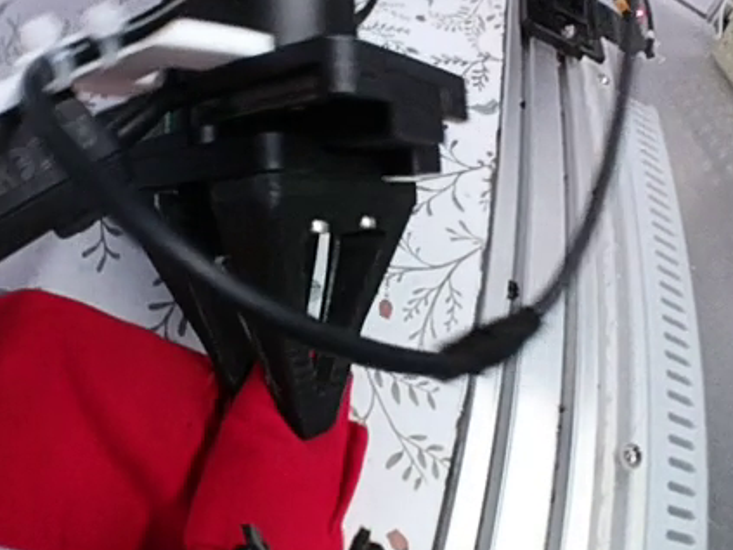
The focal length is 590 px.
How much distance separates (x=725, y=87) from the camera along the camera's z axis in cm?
49.3

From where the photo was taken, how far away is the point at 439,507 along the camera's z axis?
0.620ft

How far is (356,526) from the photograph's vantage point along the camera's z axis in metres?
0.176

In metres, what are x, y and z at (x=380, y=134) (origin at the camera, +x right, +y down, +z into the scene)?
(0.003, -0.032, 0.133)

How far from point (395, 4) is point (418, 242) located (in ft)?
0.648

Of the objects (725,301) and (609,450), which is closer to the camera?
(609,450)

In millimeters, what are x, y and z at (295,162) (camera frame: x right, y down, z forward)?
(-16, -26, 135)

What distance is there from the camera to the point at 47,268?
0.616ft

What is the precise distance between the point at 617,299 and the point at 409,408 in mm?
129

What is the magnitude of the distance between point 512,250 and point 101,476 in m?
0.195

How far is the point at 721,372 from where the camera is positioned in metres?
0.269

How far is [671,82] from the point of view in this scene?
44.3 centimetres

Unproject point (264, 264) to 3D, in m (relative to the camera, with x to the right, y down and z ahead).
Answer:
(-0.024, -0.002, 0.136)

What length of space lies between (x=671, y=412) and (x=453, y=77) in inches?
7.44

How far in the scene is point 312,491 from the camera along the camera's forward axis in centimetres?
15.2

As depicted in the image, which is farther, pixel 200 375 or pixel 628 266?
pixel 628 266

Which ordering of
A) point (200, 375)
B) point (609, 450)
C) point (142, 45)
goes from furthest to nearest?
point (609, 450)
point (200, 375)
point (142, 45)

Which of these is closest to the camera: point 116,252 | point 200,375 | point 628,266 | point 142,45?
point 142,45

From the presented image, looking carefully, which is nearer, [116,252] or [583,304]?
[116,252]

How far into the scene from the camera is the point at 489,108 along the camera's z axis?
0.324 meters

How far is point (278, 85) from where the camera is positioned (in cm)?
12.3

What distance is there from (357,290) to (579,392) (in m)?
0.118

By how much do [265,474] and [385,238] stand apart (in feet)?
0.245
